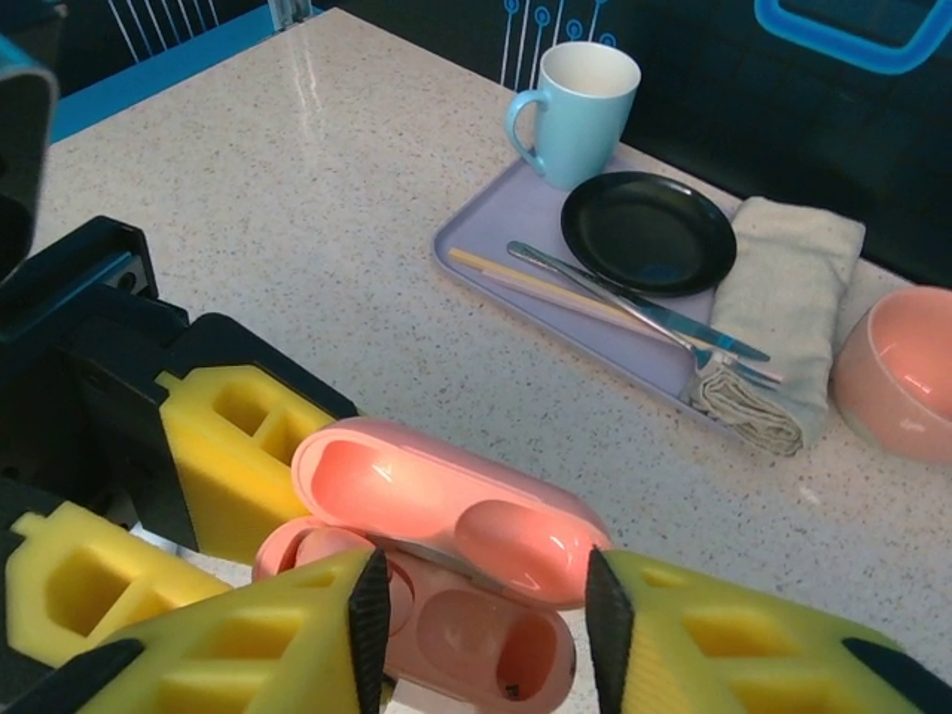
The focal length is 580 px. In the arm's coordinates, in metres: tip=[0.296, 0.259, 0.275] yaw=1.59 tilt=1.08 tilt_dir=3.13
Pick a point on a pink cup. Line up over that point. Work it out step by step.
Pink cup: at (867, 390)
Where the gripper would land: (481, 602)
Gap right in the picture: about 0.263 m
Gap up in the picture: about 0.178 m
Picture right, in the arm's axes = (cos(yaw), sin(yaw)) = (cos(1.59), sin(1.59)) = (-0.019, 1.000)
Picture up, in the arm's axes = (-sin(yaw), cos(yaw)) = (-1.000, -0.019)
Move = gap right * picture right + gap up * picture up = 0.263 * (-0.019, 1.000) + 0.178 * (-1.000, -0.019) = (-0.183, 0.260) m
Target = tip + move = (0.296, 0.259) + (-0.183, 0.260) = (0.113, 0.519) m
Length of the move = sqrt((-0.183)^2 + 0.260^2) = 0.318 m
Already lined up (within 0.02 m)? 0.318 >= 0.02, so no
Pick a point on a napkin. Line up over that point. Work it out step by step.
Napkin: at (778, 298)
Where the gripper would land: (481, 602)
Gap right in the picture: about 0.248 m
Gap up in the picture: about 0.281 m
Picture right, in the arm's axes = (cos(yaw), sin(yaw)) = (cos(1.59), sin(1.59)) = (-0.019, 1.000)
Picture up, in the arm's axes = (-sin(yaw), cos(yaw)) = (-1.000, -0.019)
Move = gap right * picture right + gap up * picture up = 0.248 * (-0.019, 1.000) + 0.281 * (-1.000, -0.019) = (-0.286, 0.243) m
Target = tip + move = (0.296, 0.259) + (-0.286, 0.243) = (0.010, 0.502) m
Length of the move = sqrt((-0.286)^2 + 0.243^2) = 0.375 m
Already lined up (within 0.02 m)? 0.375 >= 0.02, so no
